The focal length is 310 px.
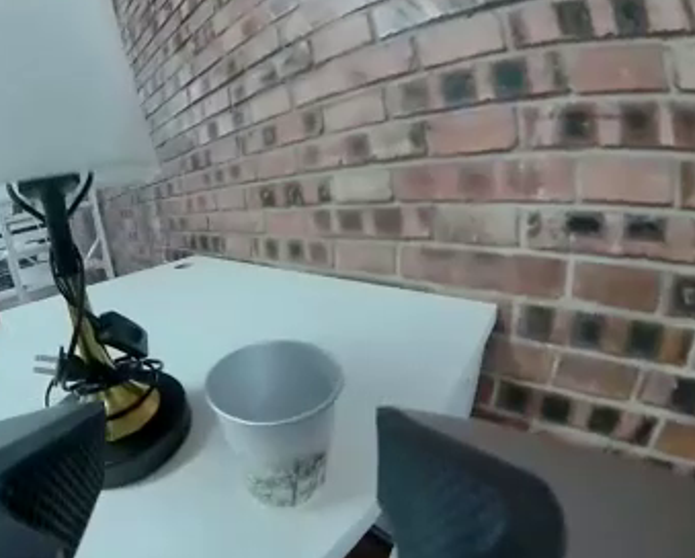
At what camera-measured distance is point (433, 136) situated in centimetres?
42.0

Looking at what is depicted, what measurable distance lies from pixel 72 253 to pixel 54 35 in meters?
0.14

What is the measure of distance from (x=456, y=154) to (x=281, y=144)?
32.7 cm

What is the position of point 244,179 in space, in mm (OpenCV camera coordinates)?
(-224, -229, 653)

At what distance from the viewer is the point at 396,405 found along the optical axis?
0.870 feet

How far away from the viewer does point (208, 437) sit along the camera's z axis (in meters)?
0.21

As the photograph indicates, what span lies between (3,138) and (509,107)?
18.85 inches

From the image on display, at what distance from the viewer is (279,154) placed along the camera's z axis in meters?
0.58

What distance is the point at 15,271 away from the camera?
1.12 metres

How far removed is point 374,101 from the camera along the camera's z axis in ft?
1.46

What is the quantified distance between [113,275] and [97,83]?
79.73 inches

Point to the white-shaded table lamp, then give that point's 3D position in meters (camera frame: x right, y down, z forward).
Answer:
(35,74), at (-0.143, -0.104, 0.080)

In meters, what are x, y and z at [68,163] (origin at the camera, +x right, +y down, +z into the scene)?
(-0.129, -0.057, 0.101)

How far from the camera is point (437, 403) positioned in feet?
0.88

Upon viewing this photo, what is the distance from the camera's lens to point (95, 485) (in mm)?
56

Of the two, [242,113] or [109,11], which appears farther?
[242,113]

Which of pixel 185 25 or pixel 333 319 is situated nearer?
pixel 333 319

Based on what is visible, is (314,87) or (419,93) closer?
(419,93)

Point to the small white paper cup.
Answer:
(277, 415)
